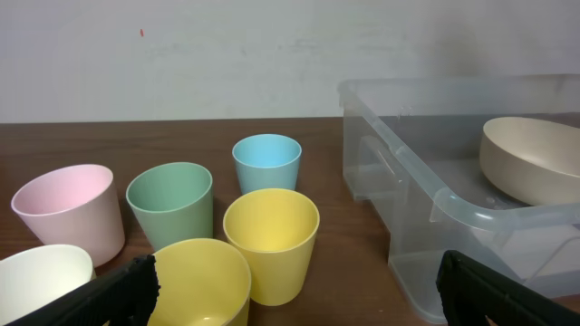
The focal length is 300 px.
Query: If the image were rotated 180 degrees, which side would the pink cup located at (59, 217) be on, left or right?
Result: right
Query: Making a two-panel strip of the green cup located at (169, 195) and the pink cup located at (59, 217) arranged as they are in the photo, which panel goes on the right, the pink cup located at (59, 217) or the green cup located at (169, 195)?
Result: the green cup
